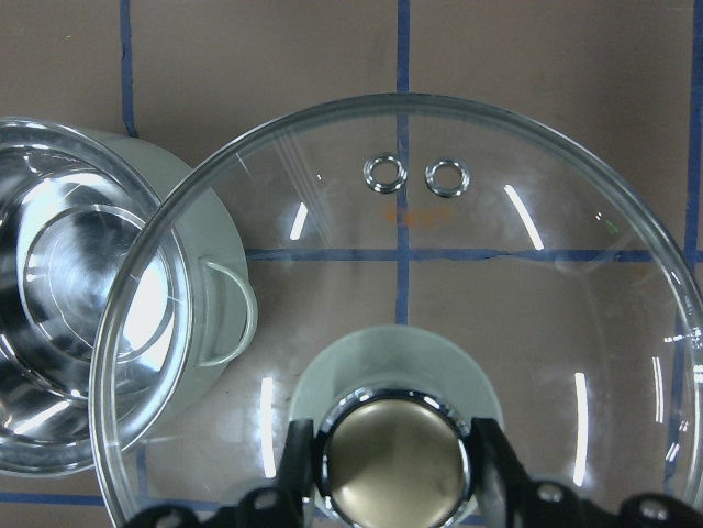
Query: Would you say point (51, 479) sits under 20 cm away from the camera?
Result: No.
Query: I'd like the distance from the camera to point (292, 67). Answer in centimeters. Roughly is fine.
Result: 44 cm.
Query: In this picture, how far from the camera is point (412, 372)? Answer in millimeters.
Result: 164 mm.
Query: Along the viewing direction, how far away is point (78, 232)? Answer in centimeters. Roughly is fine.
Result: 42 cm.
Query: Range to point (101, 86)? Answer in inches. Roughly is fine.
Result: 18 in.
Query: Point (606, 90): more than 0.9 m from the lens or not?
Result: No.
